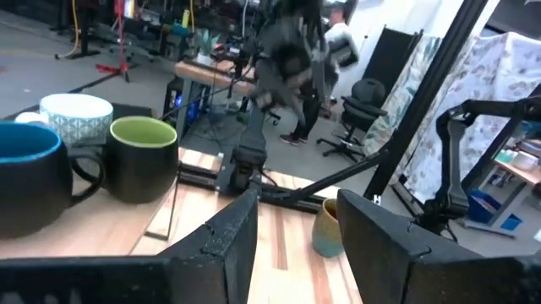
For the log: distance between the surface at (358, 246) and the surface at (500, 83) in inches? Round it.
approx. 123 in

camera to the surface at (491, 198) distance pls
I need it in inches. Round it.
approx. 136 in

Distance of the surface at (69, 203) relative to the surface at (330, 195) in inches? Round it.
approx. 28 in

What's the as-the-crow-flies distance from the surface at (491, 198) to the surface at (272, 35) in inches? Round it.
approx. 166 in

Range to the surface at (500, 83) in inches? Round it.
approx. 95 in

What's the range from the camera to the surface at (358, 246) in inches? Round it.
approx. 3 in

